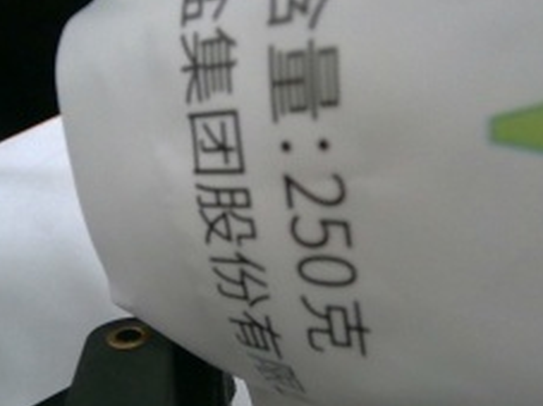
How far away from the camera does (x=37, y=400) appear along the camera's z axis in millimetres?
193

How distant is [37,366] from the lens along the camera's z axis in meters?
0.206

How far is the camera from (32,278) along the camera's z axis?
24.9cm

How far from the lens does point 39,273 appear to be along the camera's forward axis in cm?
25.1

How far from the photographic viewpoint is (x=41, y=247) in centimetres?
26.6

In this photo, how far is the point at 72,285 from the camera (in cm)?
24.0

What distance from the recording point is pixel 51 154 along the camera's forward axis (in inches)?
13.44
